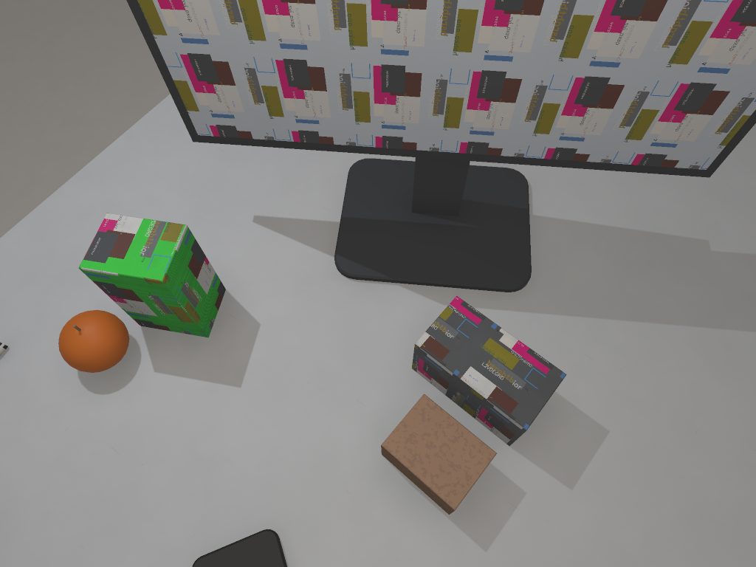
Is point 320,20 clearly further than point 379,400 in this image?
No

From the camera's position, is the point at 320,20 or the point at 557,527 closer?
the point at 320,20

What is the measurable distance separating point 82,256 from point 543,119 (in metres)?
0.52

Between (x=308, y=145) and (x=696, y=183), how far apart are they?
474mm

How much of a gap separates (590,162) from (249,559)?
47.4cm

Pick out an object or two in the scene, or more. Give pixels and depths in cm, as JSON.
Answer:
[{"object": "monitor", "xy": [460, 107], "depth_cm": 45.2}]

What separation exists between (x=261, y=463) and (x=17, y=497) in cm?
22.6

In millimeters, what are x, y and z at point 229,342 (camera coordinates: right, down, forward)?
(-157, 63, 553)

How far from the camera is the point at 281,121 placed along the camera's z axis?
49.0 cm

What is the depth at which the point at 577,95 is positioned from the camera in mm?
428

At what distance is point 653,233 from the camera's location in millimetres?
607

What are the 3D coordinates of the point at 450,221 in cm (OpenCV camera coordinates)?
(8.4, -7.2, 60.7)

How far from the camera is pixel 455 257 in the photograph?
0.58 metres

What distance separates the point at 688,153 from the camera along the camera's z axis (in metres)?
0.47

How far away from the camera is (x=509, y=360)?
1.520 feet

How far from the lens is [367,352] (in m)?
0.55

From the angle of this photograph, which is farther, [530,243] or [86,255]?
[530,243]

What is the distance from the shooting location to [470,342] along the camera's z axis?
18.57 inches
